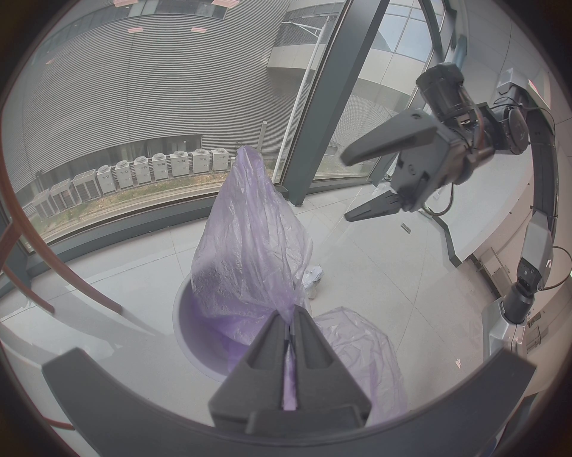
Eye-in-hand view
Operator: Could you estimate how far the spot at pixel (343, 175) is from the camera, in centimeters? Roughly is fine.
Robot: It's roughly 135 cm from the lens.
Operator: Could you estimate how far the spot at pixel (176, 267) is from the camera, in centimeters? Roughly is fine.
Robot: I'd say 45 cm.
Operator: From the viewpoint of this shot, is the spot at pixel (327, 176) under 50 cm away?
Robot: No.
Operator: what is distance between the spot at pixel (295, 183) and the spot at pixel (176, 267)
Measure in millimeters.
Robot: My estimate is 687 mm.
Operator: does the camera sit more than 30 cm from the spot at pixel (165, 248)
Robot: Yes.
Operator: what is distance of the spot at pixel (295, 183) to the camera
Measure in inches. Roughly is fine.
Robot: 33 in.
